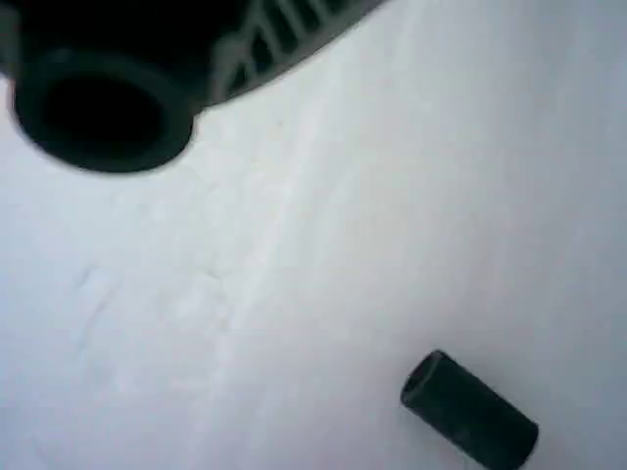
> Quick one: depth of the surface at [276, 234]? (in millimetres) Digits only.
209
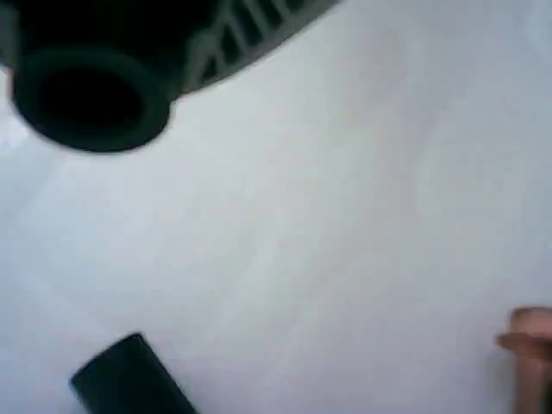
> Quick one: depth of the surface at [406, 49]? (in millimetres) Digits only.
208
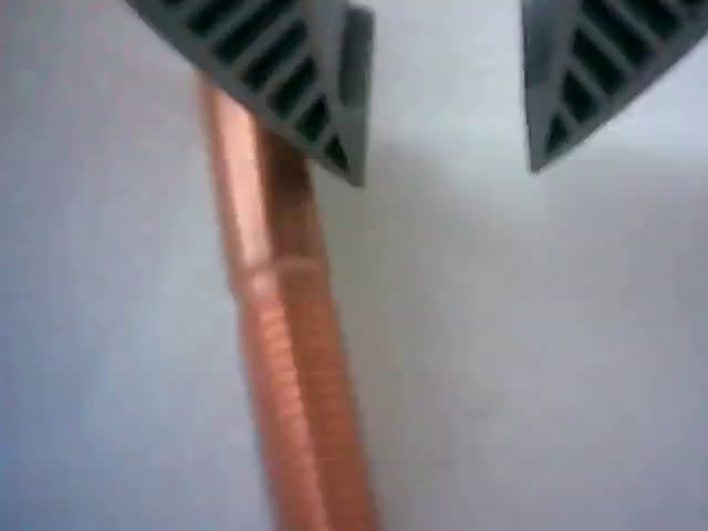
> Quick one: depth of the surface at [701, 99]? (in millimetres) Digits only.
99
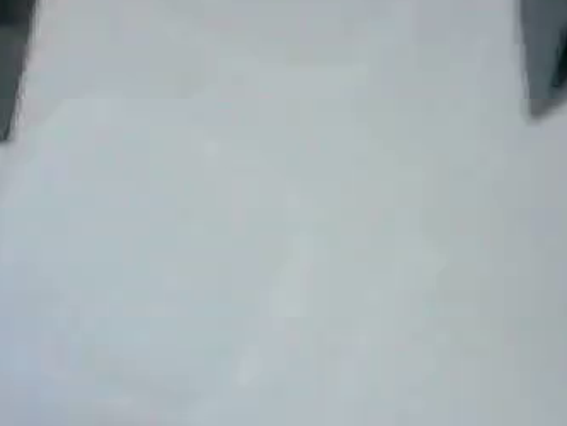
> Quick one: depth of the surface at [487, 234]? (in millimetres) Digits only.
252
